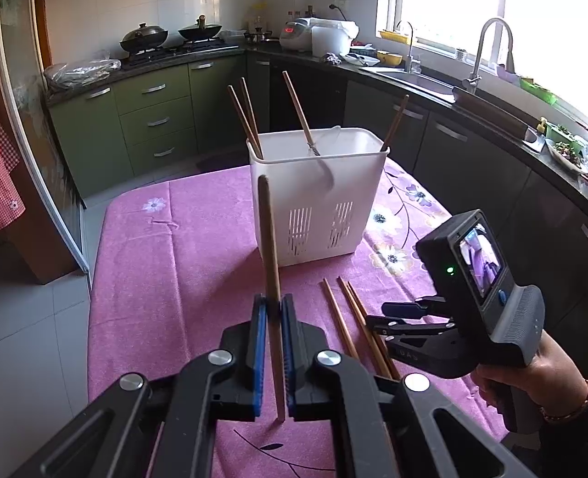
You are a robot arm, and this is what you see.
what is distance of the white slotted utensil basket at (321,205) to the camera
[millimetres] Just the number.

303

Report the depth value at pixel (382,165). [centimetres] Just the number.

28.7

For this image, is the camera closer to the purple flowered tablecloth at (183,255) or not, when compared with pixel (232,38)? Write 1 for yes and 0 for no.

1

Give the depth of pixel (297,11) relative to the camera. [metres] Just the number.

1.568

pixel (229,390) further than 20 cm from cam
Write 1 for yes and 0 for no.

0

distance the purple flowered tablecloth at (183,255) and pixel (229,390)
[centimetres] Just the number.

32.8

